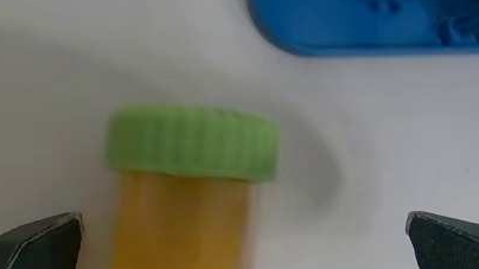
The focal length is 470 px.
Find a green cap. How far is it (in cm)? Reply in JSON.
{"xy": [176, 140], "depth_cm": 8.5}
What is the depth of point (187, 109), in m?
0.087
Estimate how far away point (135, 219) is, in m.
0.093
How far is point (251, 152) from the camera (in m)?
0.090
